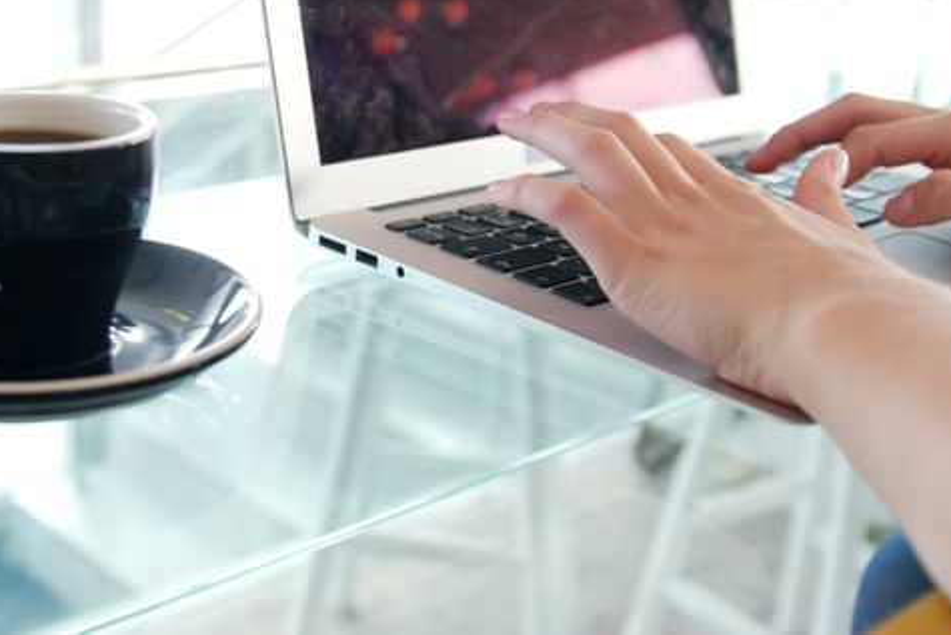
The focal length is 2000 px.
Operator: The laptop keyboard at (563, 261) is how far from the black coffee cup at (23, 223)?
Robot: Around 247 millimeters, point to point.
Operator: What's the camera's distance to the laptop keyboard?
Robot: Estimated at 801 millimeters.
